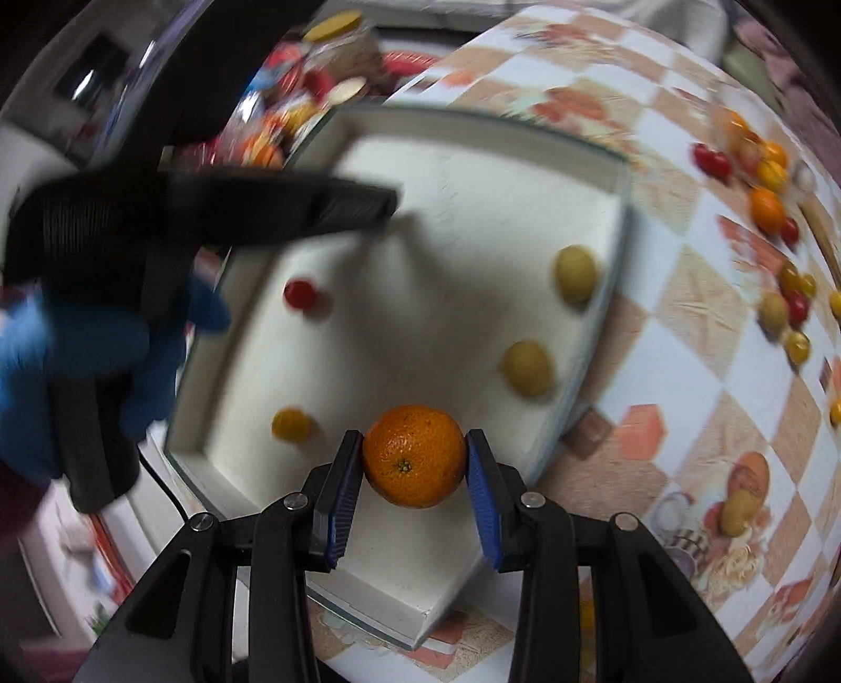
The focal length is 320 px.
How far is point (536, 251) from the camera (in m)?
0.162
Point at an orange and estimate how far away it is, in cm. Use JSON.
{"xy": [413, 449], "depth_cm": 9.6}
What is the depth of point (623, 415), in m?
0.141
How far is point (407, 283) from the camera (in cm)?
17.8
